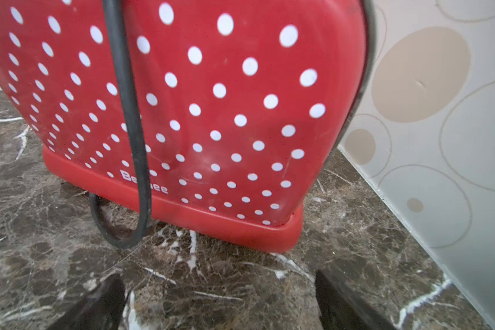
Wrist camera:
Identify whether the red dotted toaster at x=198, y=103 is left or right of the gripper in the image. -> Left
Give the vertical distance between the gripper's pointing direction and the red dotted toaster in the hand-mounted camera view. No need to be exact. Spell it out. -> Up by seven centimetres
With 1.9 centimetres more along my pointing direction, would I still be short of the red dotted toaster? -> Yes
